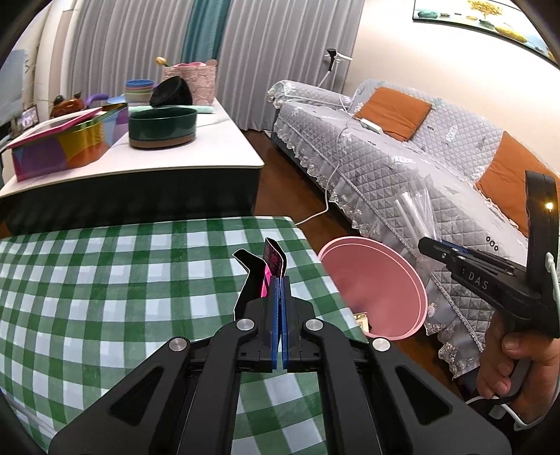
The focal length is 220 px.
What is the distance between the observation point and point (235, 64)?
1.55m

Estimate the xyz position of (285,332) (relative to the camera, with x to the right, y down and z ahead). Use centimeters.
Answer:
(0.2, 4.2, 7.9)

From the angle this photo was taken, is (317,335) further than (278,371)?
No

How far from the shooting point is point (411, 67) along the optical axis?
1.11 metres

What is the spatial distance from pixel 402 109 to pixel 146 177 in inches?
59.12

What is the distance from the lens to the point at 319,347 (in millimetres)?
70

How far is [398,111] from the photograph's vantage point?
112.8 centimetres

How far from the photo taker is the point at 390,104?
1177 mm

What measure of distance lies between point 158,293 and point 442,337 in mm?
751

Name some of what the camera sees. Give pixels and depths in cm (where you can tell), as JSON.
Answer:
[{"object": "white-topped counter", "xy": [175, 154], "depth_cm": 31.1}, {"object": "green bowl", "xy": [162, 127], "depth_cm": 29.9}, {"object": "pink bin", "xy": [375, 286], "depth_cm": 48.5}, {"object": "colourful box", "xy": [60, 146]}, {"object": "green checked tablecloth", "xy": [105, 280], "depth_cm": 21.1}]

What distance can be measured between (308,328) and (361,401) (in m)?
0.04

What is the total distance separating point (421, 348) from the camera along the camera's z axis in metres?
0.51

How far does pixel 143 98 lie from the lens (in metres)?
0.55

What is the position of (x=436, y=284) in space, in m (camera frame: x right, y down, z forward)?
(0.474, 0.169, 0.511)

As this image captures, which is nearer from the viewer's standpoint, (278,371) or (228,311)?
(278,371)

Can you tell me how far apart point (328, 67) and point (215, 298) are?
2.40 m

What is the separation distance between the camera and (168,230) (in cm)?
30.7

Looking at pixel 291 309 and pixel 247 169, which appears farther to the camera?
pixel 247 169
